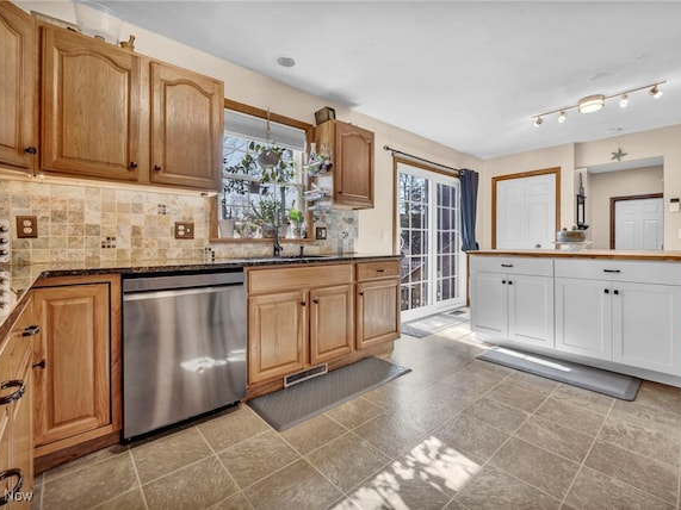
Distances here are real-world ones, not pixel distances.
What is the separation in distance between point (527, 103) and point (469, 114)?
23.7 inches

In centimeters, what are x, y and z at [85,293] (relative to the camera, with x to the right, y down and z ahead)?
(-123, 19, 160)

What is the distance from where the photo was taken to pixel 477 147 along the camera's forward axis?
16.3 ft

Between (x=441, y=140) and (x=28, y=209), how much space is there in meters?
4.53

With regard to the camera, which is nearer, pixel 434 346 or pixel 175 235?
pixel 175 235

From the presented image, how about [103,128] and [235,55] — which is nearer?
[103,128]

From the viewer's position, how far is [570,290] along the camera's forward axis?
2688mm

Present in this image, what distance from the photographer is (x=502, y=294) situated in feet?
10.3

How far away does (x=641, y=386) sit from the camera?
2.34 m

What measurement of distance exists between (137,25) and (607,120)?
16.2 feet

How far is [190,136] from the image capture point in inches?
85.6

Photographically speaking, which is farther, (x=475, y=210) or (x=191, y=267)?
(x=475, y=210)

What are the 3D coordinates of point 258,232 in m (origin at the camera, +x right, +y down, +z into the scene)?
(-0.71, -0.19, 2.83)

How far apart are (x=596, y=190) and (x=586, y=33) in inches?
172

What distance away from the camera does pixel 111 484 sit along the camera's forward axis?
58.6 inches

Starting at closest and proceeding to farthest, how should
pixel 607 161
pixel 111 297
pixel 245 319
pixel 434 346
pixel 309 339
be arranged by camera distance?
pixel 111 297 < pixel 245 319 < pixel 309 339 < pixel 434 346 < pixel 607 161

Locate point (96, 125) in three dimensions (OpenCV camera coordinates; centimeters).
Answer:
(-137, -73, 185)

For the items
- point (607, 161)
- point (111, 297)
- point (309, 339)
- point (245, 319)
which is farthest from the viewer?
point (607, 161)

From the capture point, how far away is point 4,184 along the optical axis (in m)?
1.83

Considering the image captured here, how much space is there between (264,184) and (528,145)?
165 inches

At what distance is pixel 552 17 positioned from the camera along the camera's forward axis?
6.97ft

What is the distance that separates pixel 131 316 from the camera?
171 cm

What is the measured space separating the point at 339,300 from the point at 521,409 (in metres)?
1.46
